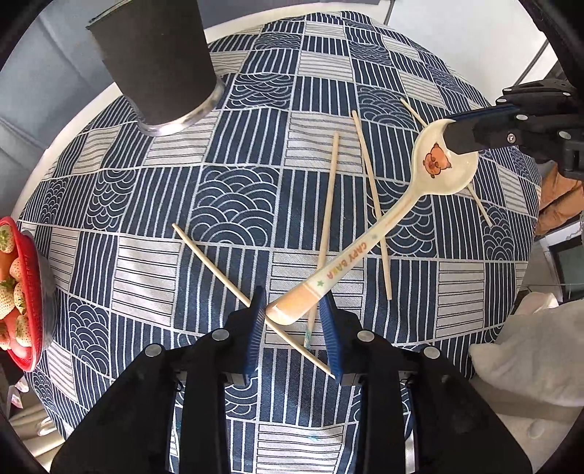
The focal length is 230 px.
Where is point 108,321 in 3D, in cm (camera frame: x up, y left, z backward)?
(-8.0, 17.4, -14.9)

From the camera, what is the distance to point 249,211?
7.09 inches

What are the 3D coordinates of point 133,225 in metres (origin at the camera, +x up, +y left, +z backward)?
(0.011, 0.148, -0.173)

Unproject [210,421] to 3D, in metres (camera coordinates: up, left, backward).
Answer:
(-0.049, 0.021, -0.042)

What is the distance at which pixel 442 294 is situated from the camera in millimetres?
167

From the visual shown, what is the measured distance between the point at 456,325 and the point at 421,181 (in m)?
0.15

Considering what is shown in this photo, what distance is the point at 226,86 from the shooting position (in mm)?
222

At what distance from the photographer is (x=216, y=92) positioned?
0.21m

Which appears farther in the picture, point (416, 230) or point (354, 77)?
point (354, 77)

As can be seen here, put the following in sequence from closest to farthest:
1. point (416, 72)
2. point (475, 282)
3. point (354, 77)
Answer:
point (475, 282), point (354, 77), point (416, 72)

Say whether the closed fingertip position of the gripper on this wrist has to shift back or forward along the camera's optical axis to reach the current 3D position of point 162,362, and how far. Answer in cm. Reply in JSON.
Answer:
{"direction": "back", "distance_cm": 7.0}

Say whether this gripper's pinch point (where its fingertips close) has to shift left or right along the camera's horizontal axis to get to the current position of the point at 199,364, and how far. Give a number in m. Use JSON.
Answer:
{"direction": "left", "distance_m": 0.030}

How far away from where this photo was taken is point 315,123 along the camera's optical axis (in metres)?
0.21

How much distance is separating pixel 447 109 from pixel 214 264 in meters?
0.37

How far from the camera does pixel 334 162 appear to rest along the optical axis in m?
0.19

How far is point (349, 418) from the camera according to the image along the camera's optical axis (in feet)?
0.45

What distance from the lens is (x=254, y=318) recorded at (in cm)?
9.2

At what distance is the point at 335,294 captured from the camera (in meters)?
0.17

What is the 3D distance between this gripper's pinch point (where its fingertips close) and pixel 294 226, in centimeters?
6.4

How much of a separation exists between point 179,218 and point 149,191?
0.05 m

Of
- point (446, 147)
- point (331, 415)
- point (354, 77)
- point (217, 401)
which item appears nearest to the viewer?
point (217, 401)

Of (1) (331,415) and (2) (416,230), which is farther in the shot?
(2) (416,230)

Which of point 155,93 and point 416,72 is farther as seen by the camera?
point 416,72

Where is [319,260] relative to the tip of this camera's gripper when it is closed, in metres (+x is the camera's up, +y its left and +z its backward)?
(0.017, -0.022, -0.040)

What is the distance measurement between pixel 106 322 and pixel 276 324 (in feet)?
0.55

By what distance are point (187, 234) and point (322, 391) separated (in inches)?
6.65

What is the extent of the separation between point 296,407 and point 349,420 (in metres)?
0.05
